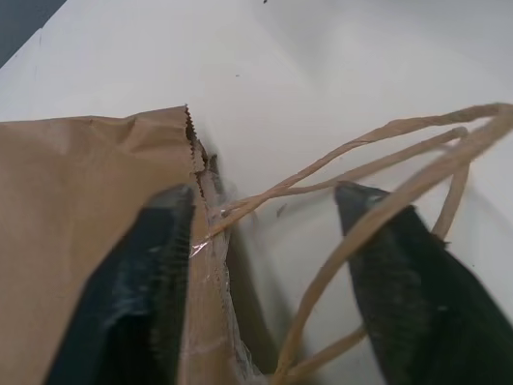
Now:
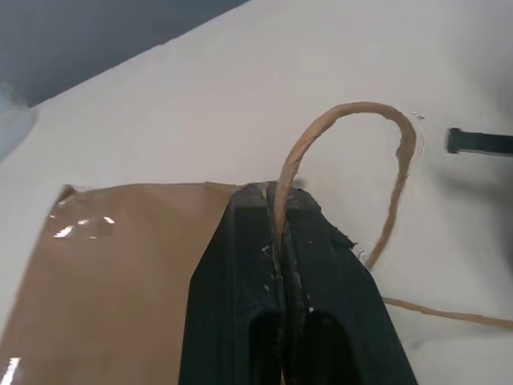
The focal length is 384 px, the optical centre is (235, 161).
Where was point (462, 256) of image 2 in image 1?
[311, 107]
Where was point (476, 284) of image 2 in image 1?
[325, 127]
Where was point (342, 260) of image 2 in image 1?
on the gripper
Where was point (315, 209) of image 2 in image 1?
on the gripper
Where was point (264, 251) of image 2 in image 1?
on the gripper
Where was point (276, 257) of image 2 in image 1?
on the gripper
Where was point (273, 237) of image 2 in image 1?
on the gripper
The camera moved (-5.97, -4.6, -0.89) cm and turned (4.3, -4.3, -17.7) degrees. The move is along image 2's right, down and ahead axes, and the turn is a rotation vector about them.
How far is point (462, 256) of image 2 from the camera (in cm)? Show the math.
Same point in image 1: (311, 107)
Lens distortion: small
With the camera's turn undone = (311, 107) rotated by (-4.3, 4.3, 17.7) degrees = (349, 165)
Shift in x = 349 − 462 = -113 px
Pixels from centre = 349 − 235 = 114 px
Depth = (focal length × move right − pixels from centre × move ahead) ÷ shift = (384 × (-5.97) − 114 × (-0.89)) ÷ (-113) = (-2292.48 − (-101.46)) ÷ (-113) = -2191.02 ÷ (-113) = 19.4 cm
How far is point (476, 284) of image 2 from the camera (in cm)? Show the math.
Same point in image 1: (325, 127)
Lens distortion: small
With the camera's turn undone = (325, 127) rotated by (-4.3, 4.3, 17.7) degrees = (357, 189)
Shift in x = 357 − 476 = -119 px
Pixels from centre = 357 − 235 = 122 px
Depth = (focal length × move right − pixels from centre × move ahead) ÷ shift = (384 × (-5.97) − 122 × (-0.89)) ÷ (-119) = (-2292.48 − (-108.58)) ÷ (-119) = -2183.9 ÷ (-119) = 18.4 cm
